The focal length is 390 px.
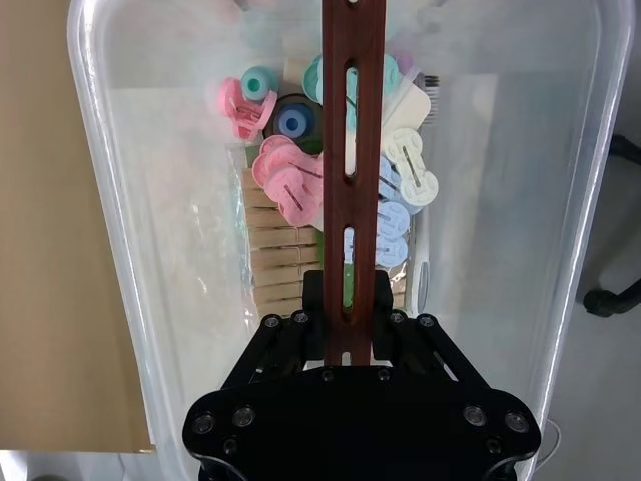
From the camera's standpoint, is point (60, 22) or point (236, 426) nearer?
point (236, 426)

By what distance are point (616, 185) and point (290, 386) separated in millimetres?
1058

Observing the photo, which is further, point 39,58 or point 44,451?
point 44,451

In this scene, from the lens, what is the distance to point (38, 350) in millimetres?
414

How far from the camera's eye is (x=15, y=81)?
0.32 metres

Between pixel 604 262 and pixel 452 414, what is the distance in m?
1.11

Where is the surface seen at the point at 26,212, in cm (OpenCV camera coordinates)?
(-27.2, -2.6, 36.3)

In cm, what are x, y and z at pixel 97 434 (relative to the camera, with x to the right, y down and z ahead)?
(-25.6, 22.4, 45.1)

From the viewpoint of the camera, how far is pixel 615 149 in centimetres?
85.5

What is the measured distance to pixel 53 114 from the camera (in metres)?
0.33

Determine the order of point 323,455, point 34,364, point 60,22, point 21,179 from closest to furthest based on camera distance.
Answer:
point 323,455 < point 60,22 < point 21,179 < point 34,364

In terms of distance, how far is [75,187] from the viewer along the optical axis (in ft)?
1.17

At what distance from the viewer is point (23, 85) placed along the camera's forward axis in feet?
1.06

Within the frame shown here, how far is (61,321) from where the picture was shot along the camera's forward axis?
0.40 meters

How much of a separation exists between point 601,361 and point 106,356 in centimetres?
124.3

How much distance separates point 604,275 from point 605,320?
0.13 m

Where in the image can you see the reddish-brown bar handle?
(373, 150)

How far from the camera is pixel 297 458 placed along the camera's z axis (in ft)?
0.32
